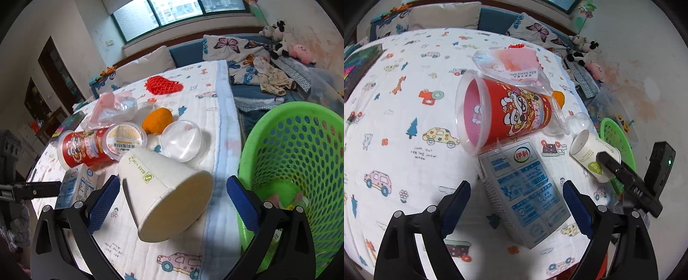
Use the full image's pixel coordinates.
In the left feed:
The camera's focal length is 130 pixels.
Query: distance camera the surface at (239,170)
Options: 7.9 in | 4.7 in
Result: 4.7 in
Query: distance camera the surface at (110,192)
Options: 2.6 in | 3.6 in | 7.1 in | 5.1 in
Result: 3.6 in
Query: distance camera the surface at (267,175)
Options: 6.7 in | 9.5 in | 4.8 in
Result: 9.5 in
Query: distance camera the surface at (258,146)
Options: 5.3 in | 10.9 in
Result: 5.3 in
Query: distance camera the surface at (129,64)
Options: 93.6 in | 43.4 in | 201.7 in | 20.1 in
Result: 43.4 in
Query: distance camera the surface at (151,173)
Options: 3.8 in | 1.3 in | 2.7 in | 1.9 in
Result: 3.8 in
